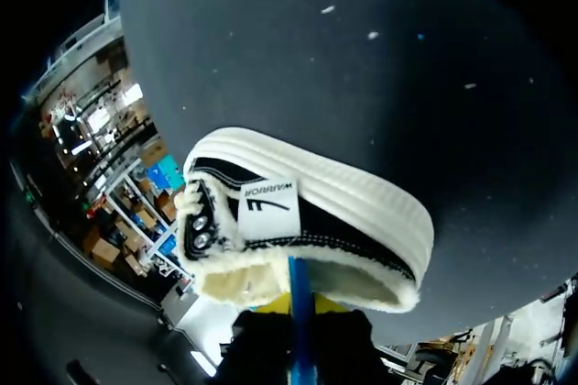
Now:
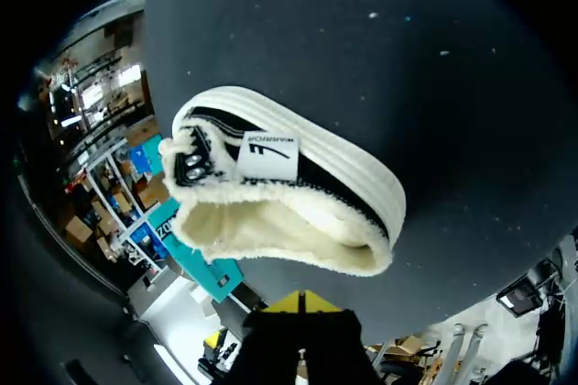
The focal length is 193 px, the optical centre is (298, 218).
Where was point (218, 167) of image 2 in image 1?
[221, 231]
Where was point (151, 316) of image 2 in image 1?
[186, 324]
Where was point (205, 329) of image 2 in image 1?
hidden
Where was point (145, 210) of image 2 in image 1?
[170, 223]
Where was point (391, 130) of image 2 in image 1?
[402, 163]
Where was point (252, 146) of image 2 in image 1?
[250, 202]
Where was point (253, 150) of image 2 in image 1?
[251, 207]
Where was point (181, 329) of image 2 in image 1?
[217, 334]
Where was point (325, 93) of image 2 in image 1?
[323, 123]
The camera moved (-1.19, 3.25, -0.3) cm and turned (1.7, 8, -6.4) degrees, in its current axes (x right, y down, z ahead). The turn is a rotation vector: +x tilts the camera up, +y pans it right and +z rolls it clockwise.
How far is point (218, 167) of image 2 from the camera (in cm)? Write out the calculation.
Same point in image 1: (221, 231)
Lens distortion: too large to triangulate
Depth by eye ≈ 10.1 cm
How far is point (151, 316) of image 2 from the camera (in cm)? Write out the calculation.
Same point in image 1: (186, 324)
Lens distortion: too large to triangulate
Depth by eye ≈ 302.3 cm
